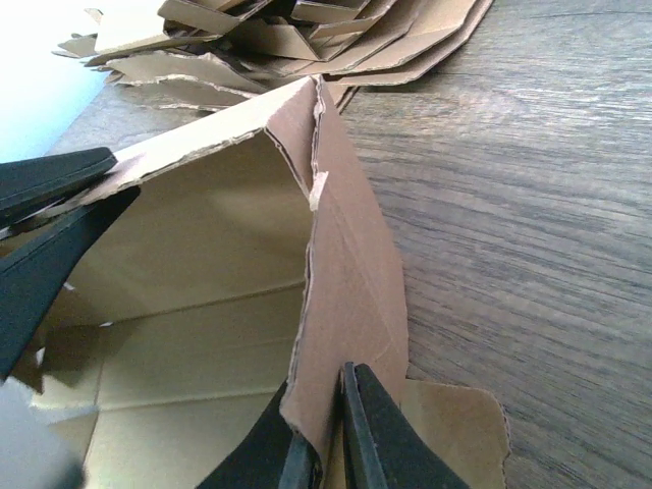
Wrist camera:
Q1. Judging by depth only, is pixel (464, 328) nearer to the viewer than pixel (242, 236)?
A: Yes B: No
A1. A

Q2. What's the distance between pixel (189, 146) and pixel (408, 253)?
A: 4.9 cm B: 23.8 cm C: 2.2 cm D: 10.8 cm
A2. D

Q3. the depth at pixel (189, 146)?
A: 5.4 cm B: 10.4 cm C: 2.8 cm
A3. B

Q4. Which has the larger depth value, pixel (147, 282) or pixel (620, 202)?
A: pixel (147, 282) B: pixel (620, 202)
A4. A

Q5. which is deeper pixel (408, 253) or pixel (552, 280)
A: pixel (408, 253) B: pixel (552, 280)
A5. A

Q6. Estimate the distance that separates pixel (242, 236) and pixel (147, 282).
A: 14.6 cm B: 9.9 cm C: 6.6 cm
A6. C

